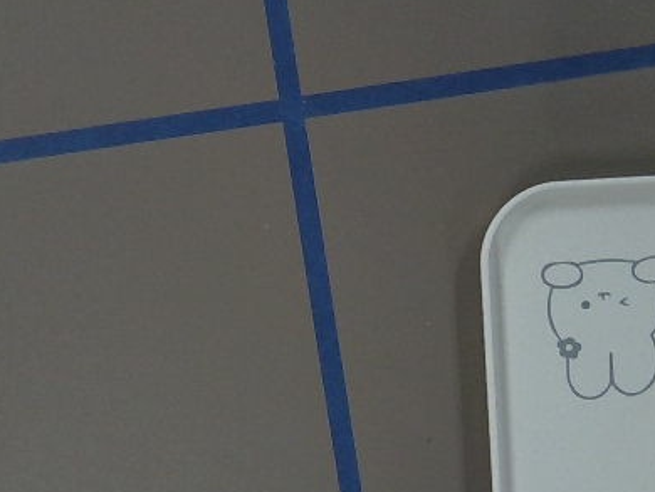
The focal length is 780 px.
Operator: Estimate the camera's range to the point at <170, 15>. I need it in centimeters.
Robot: 34.6
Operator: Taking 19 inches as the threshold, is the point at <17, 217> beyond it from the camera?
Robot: no
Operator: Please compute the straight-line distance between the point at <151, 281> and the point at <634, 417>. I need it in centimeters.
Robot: 22.6
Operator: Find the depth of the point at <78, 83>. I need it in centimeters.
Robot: 34.7
